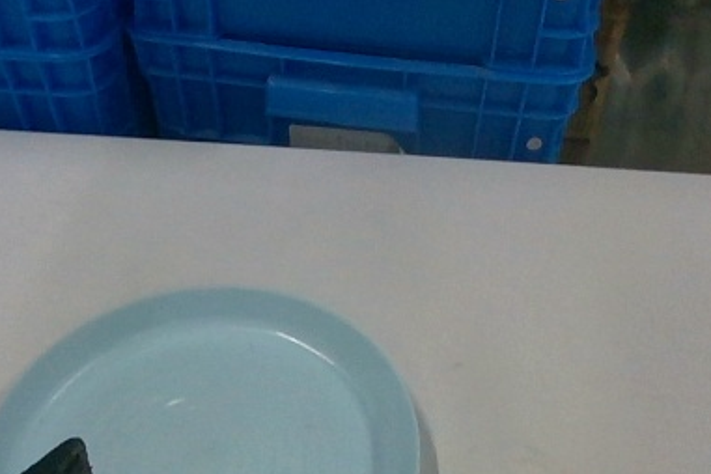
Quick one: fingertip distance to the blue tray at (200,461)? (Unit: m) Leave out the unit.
0.245

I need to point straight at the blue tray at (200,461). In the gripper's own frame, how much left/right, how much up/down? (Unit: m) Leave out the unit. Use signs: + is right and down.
[-0.070, 0.158]

